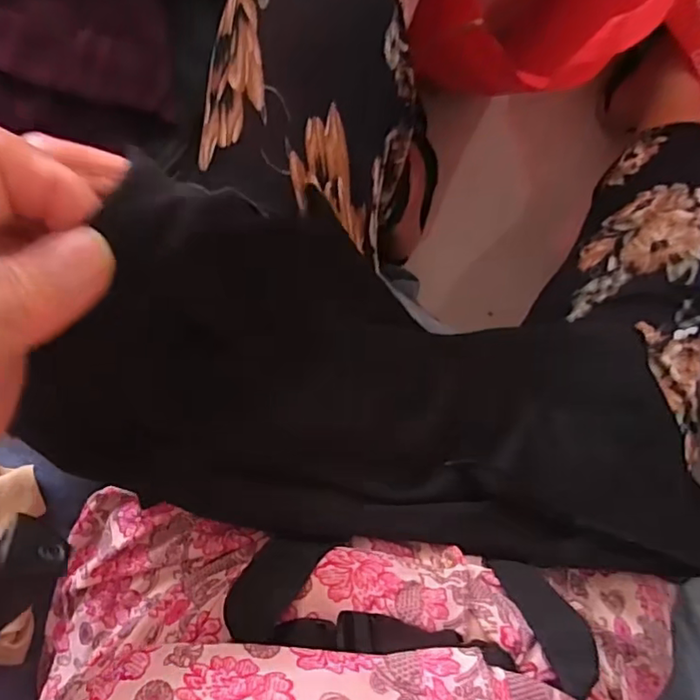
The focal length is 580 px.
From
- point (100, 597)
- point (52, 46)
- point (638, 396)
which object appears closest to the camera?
point (100, 597)

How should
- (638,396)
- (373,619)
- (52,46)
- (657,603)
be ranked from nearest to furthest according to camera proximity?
1. (373,619)
2. (52,46)
3. (657,603)
4. (638,396)

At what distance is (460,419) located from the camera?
0.389 m

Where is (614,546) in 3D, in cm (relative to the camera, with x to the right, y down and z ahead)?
(15.7, 12.5, 36.9)

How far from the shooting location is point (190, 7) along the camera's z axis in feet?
1.233

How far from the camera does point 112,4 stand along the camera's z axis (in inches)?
13.90

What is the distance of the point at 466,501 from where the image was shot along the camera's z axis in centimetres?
33.8

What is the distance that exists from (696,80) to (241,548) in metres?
0.740

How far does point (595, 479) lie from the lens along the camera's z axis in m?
0.391

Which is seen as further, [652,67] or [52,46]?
[652,67]

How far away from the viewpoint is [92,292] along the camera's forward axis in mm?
157

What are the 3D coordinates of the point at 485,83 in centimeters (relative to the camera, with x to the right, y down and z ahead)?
(11.5, -23.7, 60.6)

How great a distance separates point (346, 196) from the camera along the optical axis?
0.352m

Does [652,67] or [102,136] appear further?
[652,67]

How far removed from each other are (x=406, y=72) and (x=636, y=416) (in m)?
0.283

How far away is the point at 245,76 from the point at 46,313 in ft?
0.728

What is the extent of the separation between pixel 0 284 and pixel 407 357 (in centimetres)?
27.9

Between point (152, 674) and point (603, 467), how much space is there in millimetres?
317

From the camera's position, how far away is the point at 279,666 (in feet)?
0.628

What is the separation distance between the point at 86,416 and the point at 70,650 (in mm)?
160

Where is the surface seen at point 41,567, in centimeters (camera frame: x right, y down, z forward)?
(-13.7, 9.6, 22.4)

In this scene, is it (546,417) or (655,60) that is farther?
(655,60)

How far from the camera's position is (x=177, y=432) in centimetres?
29.5
